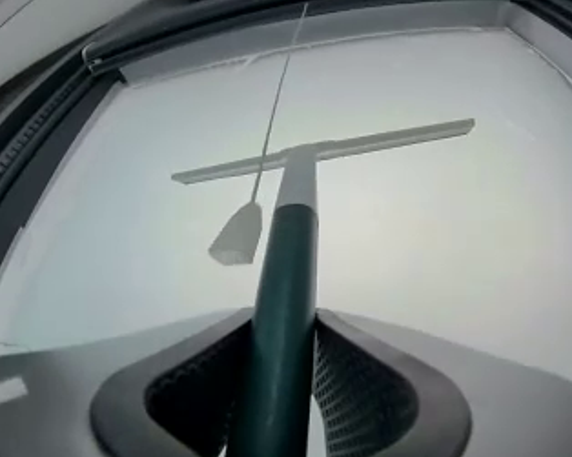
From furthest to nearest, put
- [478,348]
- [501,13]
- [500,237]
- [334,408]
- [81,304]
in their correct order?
[501,13] > [81,304] > [500,237] > [478,348] > [334,408]

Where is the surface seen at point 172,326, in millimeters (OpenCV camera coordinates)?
(-81, 72, 190)

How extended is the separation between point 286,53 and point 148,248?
361 mm

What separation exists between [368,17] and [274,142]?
0.27 m

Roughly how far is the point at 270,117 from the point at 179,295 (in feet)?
0.71

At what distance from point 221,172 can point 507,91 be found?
340 millimetres

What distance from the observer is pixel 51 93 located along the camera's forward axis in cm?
34.9

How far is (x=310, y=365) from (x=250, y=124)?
0.27 m

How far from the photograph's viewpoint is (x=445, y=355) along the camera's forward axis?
0.15 meters

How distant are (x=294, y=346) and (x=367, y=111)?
0.26m

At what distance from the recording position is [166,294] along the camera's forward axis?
0.21 metres

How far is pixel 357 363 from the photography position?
3.18 inches

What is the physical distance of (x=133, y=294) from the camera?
21.8 cm

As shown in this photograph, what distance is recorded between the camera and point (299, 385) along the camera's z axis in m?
0.09

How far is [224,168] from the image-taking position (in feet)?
0.88

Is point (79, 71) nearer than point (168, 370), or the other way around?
point (168, 370)

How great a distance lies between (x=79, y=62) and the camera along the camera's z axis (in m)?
0.39

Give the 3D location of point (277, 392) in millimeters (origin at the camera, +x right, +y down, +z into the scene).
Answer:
(-3, 55, 88)

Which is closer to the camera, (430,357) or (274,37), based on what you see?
(430,357)

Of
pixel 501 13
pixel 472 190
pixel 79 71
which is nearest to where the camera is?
pixel 472 190

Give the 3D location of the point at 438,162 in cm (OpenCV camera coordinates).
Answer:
(13.4, -5.4, 21.8)

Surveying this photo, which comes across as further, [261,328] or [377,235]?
[377,235]

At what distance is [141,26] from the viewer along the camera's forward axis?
0.36 m
